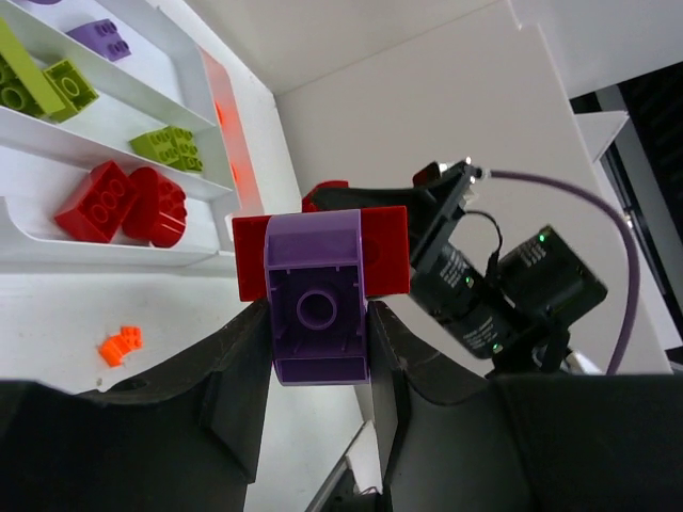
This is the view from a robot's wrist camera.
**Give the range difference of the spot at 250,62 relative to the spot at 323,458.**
Roughly 8.3 inches

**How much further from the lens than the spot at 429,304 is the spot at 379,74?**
Roughly 20.4 inches

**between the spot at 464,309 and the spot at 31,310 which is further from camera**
The spot at 464,309

